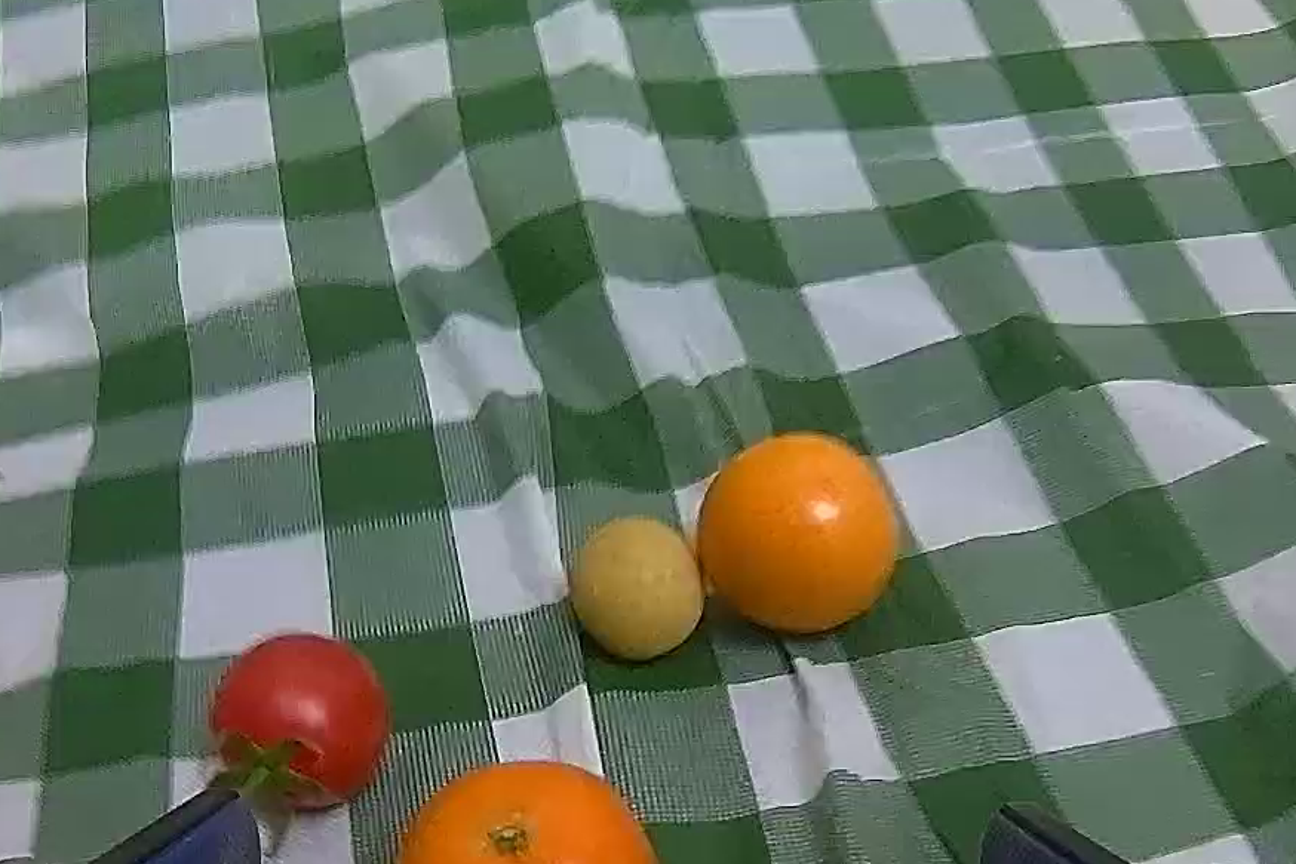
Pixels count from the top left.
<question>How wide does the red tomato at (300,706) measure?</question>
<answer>Looks like 3.0 cm.</answer>
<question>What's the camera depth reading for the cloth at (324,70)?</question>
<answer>Looks like 32.5 cm.</answer>
